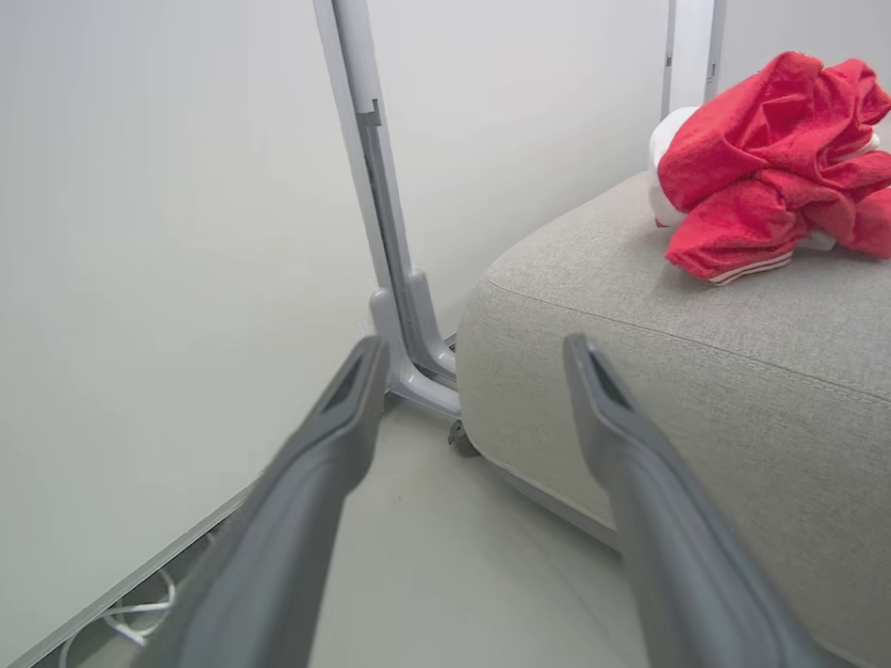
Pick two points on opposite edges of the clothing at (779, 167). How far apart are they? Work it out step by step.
Physical span ~ 14.2 cm
Endpoints: (764, 66), (793, 252)
Apparent span = sqrt((793 - 764)**2 + (252 - 66)**2) = 188 px
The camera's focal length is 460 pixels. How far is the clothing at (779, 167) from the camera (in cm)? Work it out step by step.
Depth = focal length * physical span / apparent span = 460 * 14.2 / 188 = 34.7 cm
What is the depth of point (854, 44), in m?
0.991
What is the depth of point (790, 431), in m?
0.301
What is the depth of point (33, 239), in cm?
37.8
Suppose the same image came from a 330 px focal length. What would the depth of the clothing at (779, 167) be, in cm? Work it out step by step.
Depth = focal length * physical span / apparent span = 330 * 14.2 / 188 = 24.9 cm
